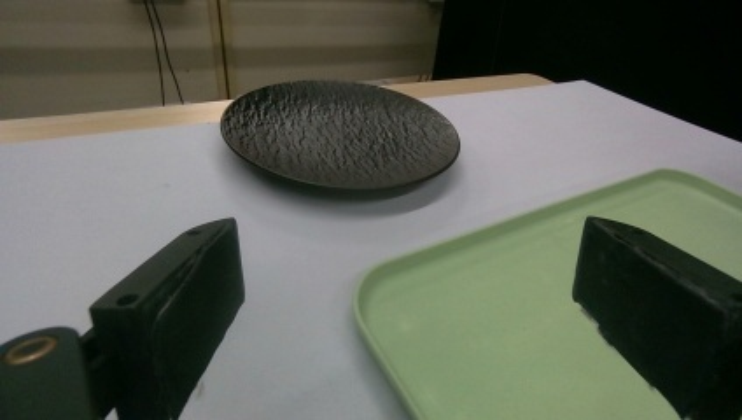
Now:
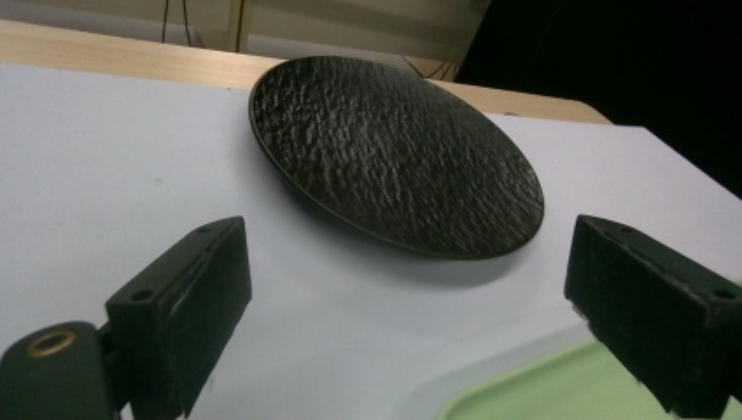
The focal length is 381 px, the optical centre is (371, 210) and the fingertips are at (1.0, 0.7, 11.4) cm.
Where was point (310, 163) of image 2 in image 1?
[270, 154]
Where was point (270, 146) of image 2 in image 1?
[238, 147]
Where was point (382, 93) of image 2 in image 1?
[327, 101]
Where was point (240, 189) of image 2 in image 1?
[224, 182]
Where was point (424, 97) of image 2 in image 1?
[362, 96]
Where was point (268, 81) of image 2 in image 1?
[234, 108]
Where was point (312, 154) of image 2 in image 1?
[272, 149]
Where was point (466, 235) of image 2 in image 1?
[392, 178]
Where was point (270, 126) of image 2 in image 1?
[237, 136]
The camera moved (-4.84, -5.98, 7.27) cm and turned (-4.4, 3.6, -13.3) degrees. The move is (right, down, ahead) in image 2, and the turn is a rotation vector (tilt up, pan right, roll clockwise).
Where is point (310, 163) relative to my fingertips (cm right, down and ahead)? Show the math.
Match in image 1: (270, 154)
Lens distortion: small
With the camera's turn undone = (270, 154) rotated by (4.4, -3.6, 13.3) degrees = (262, 97)
Disparity in y = 97 − 163 = -66 px
Pixels from centre = 97 − 210 = -113 px
Depth = (focal length × move down − pixels from centre × move ahead) ÷ disparity = (381 × (-5.98) − (-113) × 7.27) ÷ (-66) = (-2278.38 − (-821.51)) ÷ (-66) = -1456.87 ÷ (-66) = 22.1 cm
Right of the camera = (x − centre x) × depth ÷ focal length = (310 − 371) × 22.1 ÷ 381 = -3.5 cm
Down from the camera = (y − centre y) × depth ÷ focal length = (163 − 210) × 22.1 ÷ 381 = -2.7 cm
Offset = (right, down, depth) − fingertips = (-3.5, -2.7, 22.1) − (1.0, 0.7, 11.4) = (-4.5, -3.4, 10.7) cm
Would the fingertips close on that exact spot? no
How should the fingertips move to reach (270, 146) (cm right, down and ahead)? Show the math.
Match in image 1: (238, 147)
Lens distortion: small
With the camera's turn undone = (238, 147) rotated by (4.4, -3.6, 13.3) degrees = (230, 82)
Disparity in y = 82 − 146 = -64 px
Pixels from centre = 82 − 210 = -128 px
Depth = (focal length × move down − pixels from centre × move ahead) ÷ disparity = (381 × (-5.98) − (-128) × 7.27) ÷ (-64) = (-2278.38 − (-930.56)) ÷ (-64) = -1347.82 ÷ (-64) = 21.1 cm
Right of the camera = (x − centre x) × depth ÷ focal length = (270 − 371) × 21.1 ÷ 381 = -5.6 cm
Down from the camera = (y − centre y) × depth ÷ focal length = (146 − 210) × 21.1 ÷ 381 = -3.5 cm
Offset = (right, down, depth) − fingertips = (-5.6, -3.5, 21.1) − (1.0, 0.7, 11.4) = (-6.6, -4.2, 9.7) cm
Would the fingertips close on that exact spot? no
